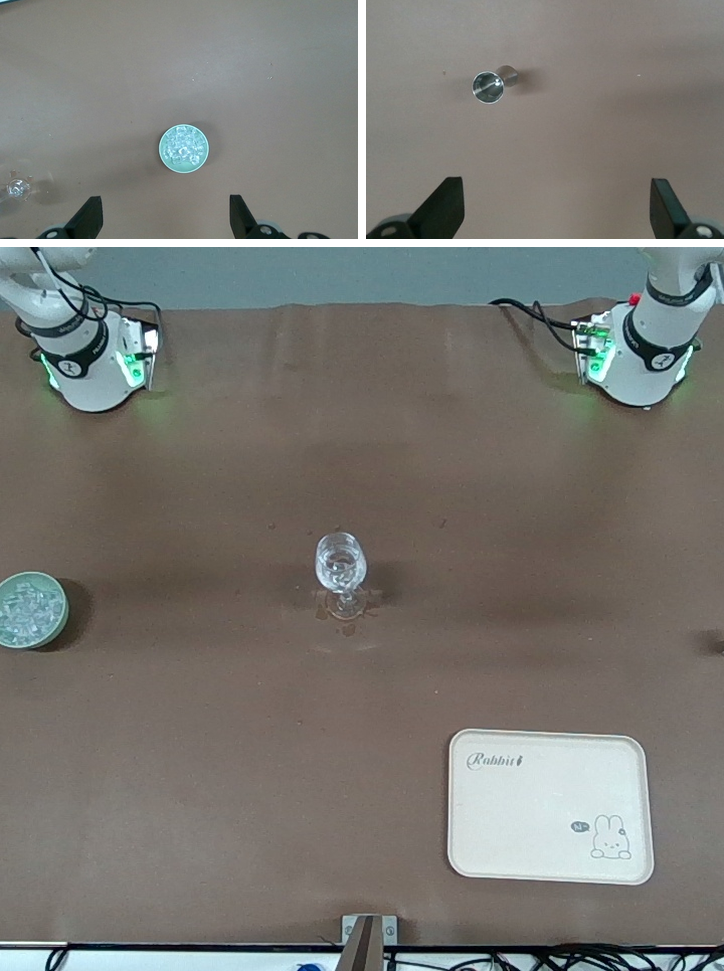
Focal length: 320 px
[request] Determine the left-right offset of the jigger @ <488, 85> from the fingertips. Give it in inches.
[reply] left by 4.8
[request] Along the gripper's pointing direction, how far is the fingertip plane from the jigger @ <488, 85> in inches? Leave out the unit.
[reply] 12.4
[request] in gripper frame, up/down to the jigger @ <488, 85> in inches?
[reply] up by 0.9
